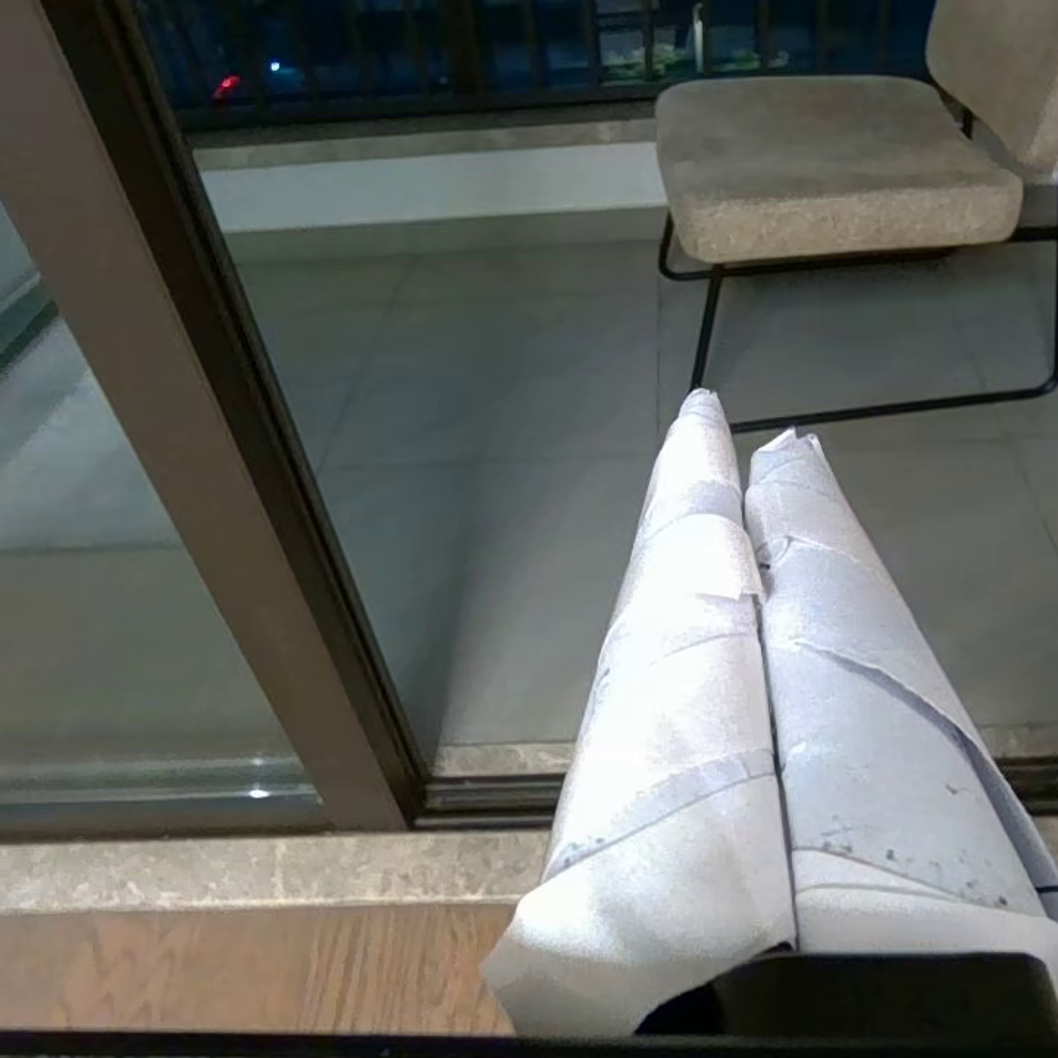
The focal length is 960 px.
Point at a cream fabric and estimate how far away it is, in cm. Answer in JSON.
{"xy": [816, 166], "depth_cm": 151.8}
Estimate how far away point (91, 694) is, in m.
1.309
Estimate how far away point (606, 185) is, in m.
2.221
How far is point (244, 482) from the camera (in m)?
0.759
